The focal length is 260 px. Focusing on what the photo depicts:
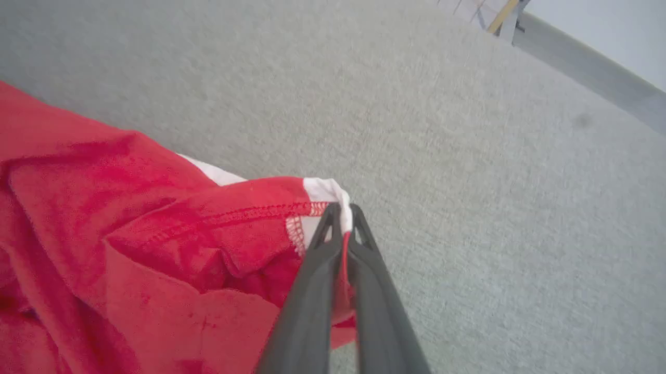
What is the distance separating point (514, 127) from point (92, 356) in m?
0.28

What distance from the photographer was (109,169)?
0.413ft

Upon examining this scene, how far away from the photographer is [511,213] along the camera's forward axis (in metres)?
0.17

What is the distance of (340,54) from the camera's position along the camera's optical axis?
0.631 ft

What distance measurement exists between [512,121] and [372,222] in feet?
0.47

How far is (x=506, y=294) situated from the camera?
0.487 feet

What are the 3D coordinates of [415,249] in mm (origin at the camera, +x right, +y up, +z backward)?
(48, -37, -150)

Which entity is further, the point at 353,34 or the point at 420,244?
the point at 353,34

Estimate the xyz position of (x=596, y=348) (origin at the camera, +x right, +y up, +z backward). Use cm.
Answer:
(16.1, -10.0, -14.6)

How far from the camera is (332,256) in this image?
0.247 feet

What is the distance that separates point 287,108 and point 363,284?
0.13 metres

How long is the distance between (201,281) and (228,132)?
0.289 ft

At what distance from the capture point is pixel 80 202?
0.12 m

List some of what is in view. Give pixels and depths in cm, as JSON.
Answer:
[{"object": "garment", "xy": [156, 234], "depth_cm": 11.2}]

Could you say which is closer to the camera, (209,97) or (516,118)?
(209,97)

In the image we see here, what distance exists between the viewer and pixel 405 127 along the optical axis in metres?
0.18

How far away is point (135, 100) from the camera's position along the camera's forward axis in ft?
0.52

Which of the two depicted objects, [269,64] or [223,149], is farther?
[269,64]
